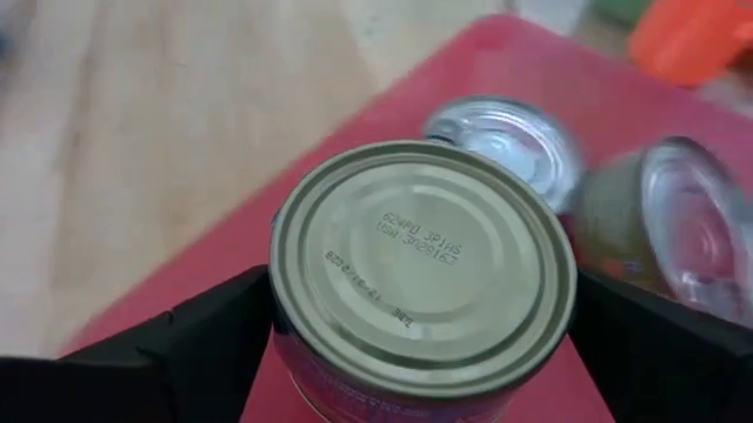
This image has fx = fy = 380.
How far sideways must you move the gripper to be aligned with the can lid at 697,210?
About 12.1 cm right, I think.
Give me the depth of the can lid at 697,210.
It's roughly 15.6 cm from the lens.
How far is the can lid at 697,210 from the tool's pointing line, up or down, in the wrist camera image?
It's 0.2 cm up.
